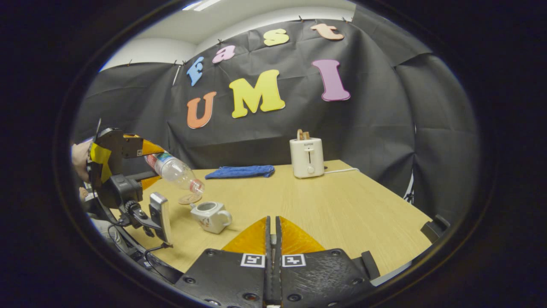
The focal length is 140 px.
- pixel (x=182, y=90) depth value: 93.2 centimeters
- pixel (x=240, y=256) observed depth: 6.4 centimeters
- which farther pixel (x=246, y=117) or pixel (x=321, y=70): pixel (x=246, y=117)
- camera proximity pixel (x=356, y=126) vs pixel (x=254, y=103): pixel (x=356, y=126)
